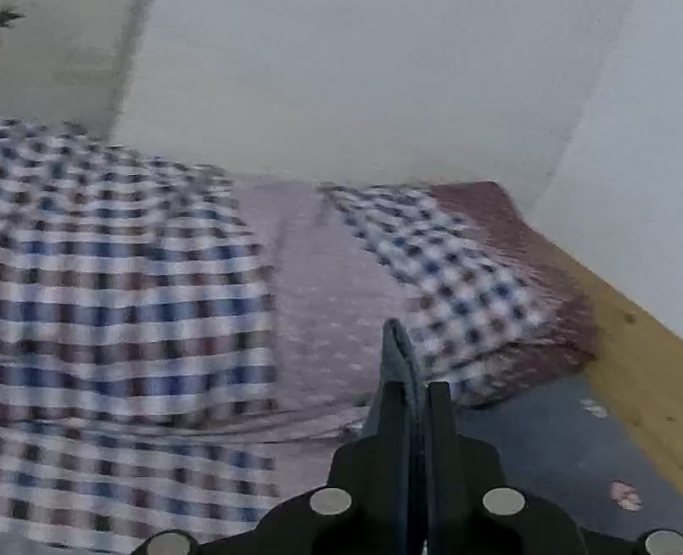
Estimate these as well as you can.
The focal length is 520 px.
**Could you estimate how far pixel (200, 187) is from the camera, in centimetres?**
Looks like 85.9 cm.

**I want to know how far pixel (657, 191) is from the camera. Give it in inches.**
Pixel (657, 191) sits about 40.0 in away.

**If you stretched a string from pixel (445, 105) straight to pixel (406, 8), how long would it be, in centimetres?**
Roughly 24.5 cm in a straight line.

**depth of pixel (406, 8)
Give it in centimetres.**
Approximately 99.0 cm.

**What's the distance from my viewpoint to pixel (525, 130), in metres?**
Depth: 1.229 m.

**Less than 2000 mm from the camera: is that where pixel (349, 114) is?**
yes

